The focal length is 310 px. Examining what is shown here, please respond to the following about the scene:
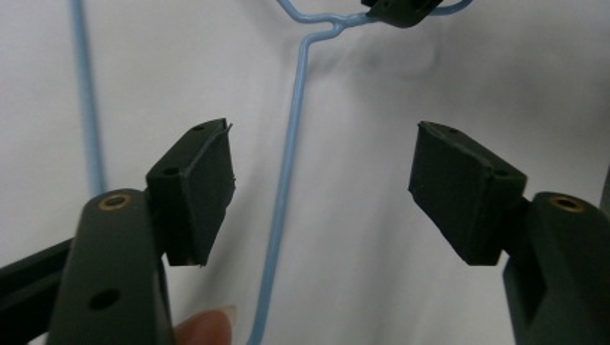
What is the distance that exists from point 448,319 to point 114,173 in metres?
0.16

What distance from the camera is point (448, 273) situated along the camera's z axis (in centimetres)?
14.8

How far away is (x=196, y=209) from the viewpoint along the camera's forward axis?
0.08m

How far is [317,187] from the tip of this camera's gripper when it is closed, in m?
0.04

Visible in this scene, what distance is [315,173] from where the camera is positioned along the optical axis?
14.6cm

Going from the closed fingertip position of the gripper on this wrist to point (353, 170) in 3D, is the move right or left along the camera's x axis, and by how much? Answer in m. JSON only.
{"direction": "right", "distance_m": 0.019}

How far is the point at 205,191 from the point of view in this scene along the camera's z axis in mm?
89

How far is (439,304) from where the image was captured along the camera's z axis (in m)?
0.14

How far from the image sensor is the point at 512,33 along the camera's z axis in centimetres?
20.6

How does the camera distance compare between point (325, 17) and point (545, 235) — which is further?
point (325, 17)

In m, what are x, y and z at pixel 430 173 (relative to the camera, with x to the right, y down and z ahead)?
(0.043, 0.000, 0.106)

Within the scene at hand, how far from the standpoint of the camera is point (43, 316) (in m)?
0.07

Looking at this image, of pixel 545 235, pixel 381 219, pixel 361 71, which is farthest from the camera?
pixel 361 71

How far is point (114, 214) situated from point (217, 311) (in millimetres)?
64

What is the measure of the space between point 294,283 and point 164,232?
0.217 ft

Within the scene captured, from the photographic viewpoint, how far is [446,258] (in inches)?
5.90

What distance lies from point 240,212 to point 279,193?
0.02 m

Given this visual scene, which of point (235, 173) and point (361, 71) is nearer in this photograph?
point (235, 173)

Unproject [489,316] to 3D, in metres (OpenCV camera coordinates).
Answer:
(0.088, 0.068, 0.147)

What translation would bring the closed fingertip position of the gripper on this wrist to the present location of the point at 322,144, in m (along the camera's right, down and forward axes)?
(0.004, -0.009, 0.044)

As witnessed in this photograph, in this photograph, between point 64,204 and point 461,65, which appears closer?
point 64,204

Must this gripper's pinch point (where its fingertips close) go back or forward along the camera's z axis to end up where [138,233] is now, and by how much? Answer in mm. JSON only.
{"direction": "back", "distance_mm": 43}

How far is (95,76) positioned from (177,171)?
0.09 m

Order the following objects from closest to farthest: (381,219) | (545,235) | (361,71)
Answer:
(545,235), (381,219), (361,71)

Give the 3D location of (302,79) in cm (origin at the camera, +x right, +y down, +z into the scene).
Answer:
(-0.1, -4.7, 15.9)

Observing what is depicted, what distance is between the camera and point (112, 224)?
6.7 centimetres
